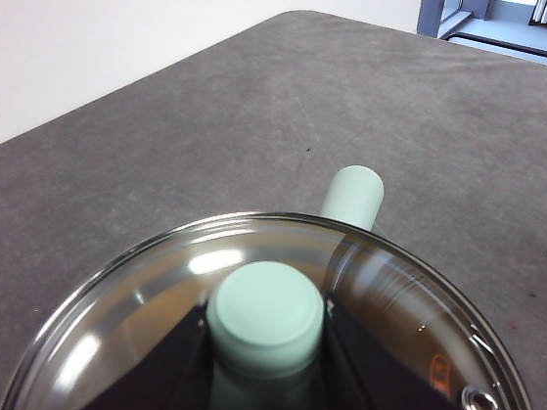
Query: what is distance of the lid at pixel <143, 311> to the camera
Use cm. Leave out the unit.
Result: 16.4
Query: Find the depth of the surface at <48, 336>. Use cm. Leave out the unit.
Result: 14.7
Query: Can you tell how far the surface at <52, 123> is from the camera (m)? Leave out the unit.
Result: 0.550
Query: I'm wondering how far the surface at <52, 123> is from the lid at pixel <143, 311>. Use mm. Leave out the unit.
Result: 469
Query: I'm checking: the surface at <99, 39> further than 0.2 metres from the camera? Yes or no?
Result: yes
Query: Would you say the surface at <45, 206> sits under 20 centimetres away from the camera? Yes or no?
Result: no
